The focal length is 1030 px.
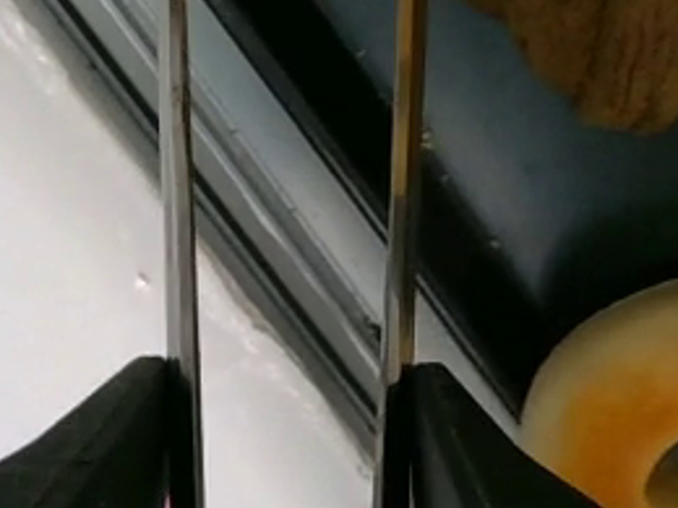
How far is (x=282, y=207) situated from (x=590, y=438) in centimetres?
10.6

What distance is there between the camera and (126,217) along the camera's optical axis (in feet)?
0.972

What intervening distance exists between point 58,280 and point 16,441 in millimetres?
73

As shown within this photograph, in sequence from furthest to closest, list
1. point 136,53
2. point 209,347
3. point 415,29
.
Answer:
point 209,347
point 136,53
point 415,29

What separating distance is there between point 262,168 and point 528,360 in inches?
3.67

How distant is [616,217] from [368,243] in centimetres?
6.8

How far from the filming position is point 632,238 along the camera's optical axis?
27.7 cm

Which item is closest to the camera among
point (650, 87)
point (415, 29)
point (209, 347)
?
point (650, 87)

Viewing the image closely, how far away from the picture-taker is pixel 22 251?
309mm

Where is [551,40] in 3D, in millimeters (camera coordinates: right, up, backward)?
(44, 44, -212)

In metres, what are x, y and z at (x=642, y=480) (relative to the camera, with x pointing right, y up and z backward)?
(0.074, -0.056, -0.251)

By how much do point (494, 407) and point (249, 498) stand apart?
0.098 meters

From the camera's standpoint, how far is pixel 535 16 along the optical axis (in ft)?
0.695

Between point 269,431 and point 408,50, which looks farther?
point 269,431

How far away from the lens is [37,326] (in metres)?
0.323

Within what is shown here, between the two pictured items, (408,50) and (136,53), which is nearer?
(408,50)

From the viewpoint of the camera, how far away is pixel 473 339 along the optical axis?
28.3cm

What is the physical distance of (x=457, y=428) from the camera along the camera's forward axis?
113mm

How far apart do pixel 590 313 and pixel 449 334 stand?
0.043m

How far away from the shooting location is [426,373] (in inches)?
5.35

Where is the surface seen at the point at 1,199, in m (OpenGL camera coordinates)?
(-0.100, 0.016, -0.302)

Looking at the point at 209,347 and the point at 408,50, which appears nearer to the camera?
the point at 408,50

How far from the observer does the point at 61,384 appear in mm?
333
